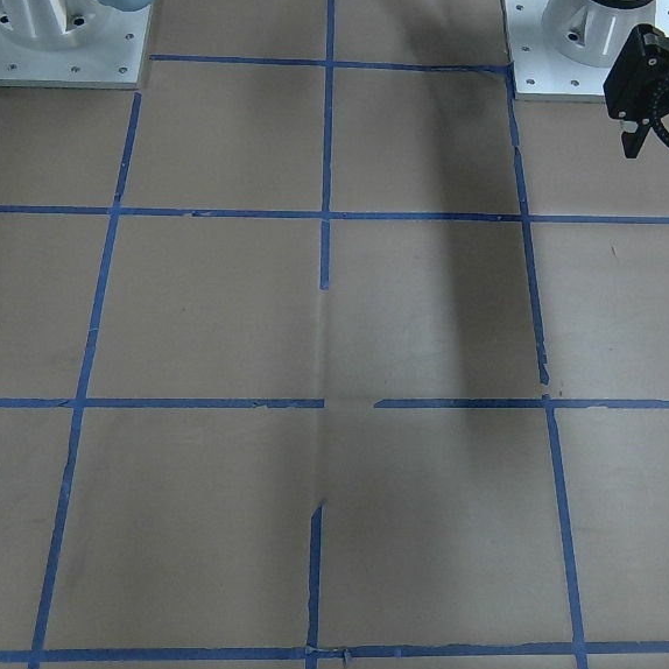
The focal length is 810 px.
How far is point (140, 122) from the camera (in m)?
1.032
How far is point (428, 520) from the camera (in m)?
0.800
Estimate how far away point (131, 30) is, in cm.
109.1
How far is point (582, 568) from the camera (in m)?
0.779
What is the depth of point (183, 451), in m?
0.825
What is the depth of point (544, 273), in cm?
94.3
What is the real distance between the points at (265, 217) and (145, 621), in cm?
45.3
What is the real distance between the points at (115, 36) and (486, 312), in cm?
62.3
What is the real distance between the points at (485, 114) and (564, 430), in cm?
43.1
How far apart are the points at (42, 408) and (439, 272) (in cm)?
45.1
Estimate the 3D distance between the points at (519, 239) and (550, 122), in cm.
19.1
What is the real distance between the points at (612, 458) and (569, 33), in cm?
57.4
